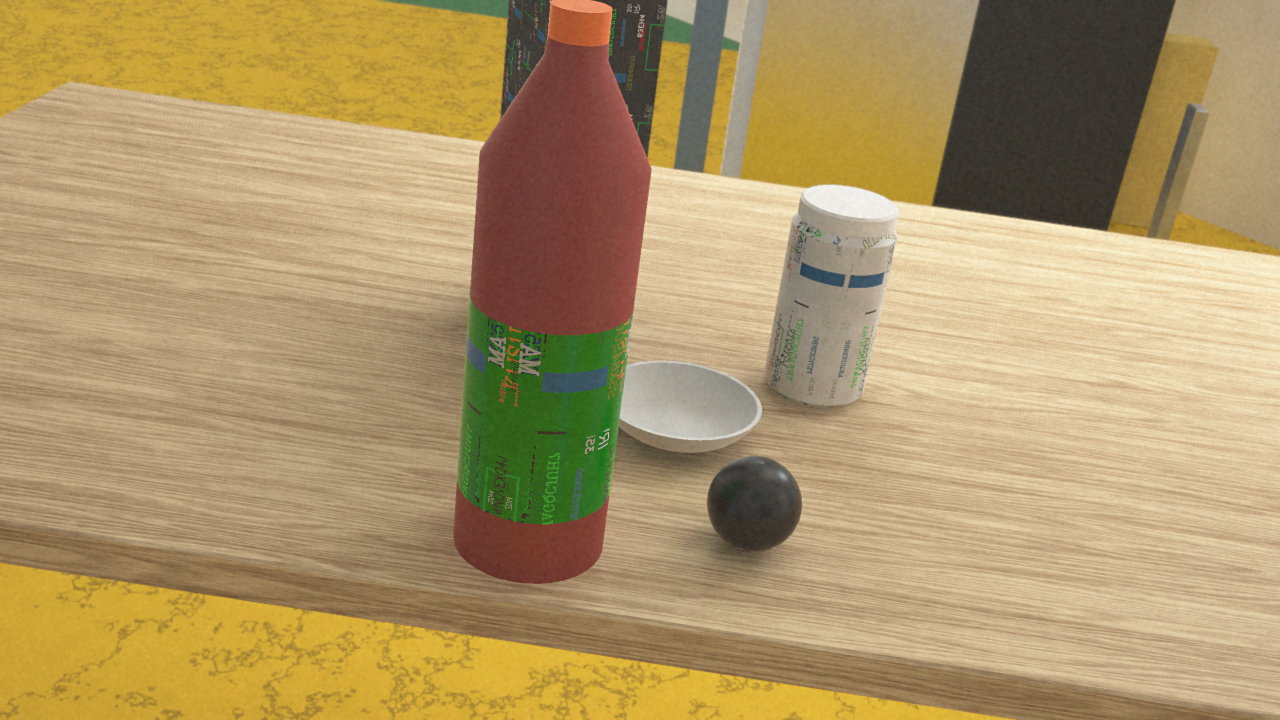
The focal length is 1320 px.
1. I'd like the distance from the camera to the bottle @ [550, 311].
66.4 cm
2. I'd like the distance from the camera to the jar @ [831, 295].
92.4 cm
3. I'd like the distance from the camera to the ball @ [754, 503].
76.1 cm
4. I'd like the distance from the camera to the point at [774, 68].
323.6 cm
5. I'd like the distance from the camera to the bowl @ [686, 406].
93.8 cm
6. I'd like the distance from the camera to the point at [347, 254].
111.6 cm
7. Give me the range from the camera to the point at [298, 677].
176.3 cm
